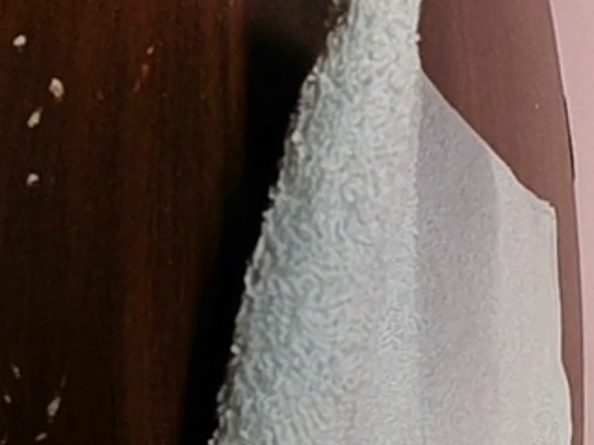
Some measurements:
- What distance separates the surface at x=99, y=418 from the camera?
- Around 9.6 cm.
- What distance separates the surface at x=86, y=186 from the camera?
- Around 10.1 cm.
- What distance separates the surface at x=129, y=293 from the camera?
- Around 10.6 cm.
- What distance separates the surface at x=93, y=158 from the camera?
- Around 10.3 cm.
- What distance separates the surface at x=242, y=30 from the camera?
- Around 14.2 cm.
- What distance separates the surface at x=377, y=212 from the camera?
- Around 10.2 cm.
